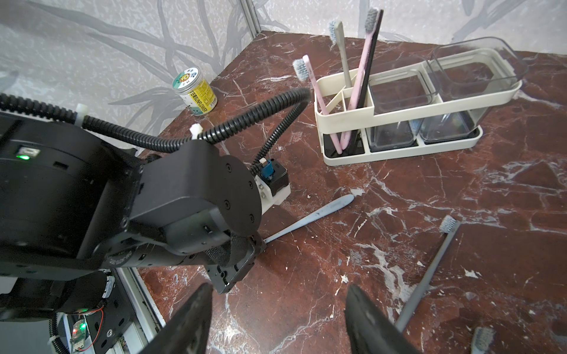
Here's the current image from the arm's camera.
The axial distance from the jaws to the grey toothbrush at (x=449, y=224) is 5.8 inches.
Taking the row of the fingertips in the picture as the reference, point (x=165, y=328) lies below it.
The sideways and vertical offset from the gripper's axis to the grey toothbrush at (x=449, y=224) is 8.8 inches to the right and 3.1 inches down.
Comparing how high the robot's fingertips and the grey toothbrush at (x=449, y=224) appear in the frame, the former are lower.
